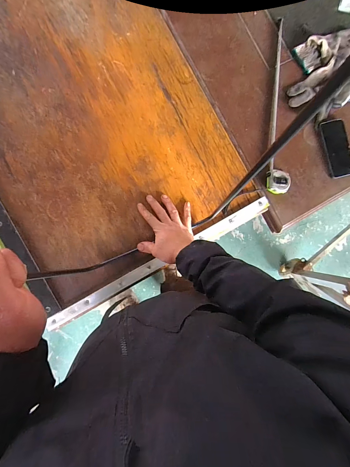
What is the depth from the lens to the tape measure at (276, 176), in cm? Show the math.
Edges: (279, 18), (279, 194)
Physical size across the view ≈ 47.7 cm
Size in the image = 194 − 18 = 176 px
Focal length ≈ 240 px
Depth = focal length × physical size ÷ size in the image = 240 × 47.7 ÷ 176 = 65.0 cm
